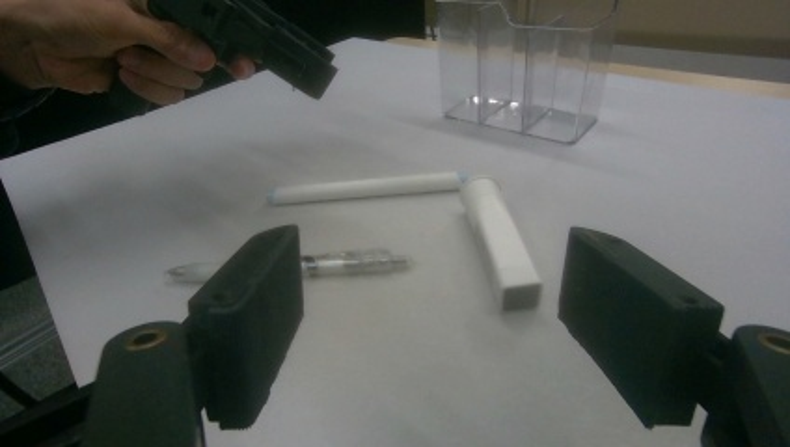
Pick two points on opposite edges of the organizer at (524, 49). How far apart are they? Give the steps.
True span: about 13.2 cm
Edge pixels: (440, 71), (606, 71)
Apparent span = 606 - 440 = 166 px
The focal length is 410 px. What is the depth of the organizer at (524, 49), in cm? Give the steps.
Distance from the camera = focal length * true span / apparent span = 410 * 13.2 / 166 = 32.6 cm
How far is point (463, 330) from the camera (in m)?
0.196
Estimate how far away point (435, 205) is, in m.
0.279
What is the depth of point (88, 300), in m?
0.244
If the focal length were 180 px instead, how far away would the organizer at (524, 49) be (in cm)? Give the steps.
Distance from the camera = focal length * true span / apparent span = 180 * 13.2 / 166 = 14.3 cm
